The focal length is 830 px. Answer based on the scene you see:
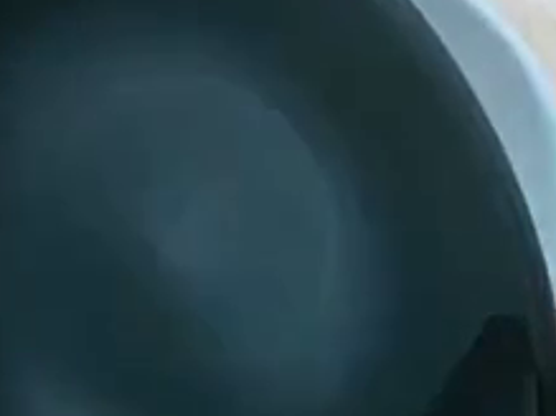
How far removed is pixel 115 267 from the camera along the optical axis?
0.16 meters

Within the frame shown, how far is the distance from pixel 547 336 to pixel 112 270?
0.311 ft

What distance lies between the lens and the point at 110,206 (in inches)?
6.36

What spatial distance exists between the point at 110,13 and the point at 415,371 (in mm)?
80

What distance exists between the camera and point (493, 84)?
1.039ft

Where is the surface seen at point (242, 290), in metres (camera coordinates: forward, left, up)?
(0.158, 0.006, -0.015)

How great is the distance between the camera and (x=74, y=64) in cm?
15.4

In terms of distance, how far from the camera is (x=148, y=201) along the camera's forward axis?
160mm

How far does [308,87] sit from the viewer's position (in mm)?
143

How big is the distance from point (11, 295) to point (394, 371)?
0.07 meters

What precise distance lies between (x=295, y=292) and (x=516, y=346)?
0.07 meters

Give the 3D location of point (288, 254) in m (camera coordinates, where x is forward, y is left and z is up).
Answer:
(0.155, -0.003, -0.009)

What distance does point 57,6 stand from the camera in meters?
0.15

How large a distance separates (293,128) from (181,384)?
0.175ft

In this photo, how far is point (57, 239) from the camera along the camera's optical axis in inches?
6.46

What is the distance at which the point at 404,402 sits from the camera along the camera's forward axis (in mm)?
142

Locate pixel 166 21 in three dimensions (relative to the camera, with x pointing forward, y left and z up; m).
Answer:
(0.147, 0.018, 0.032)
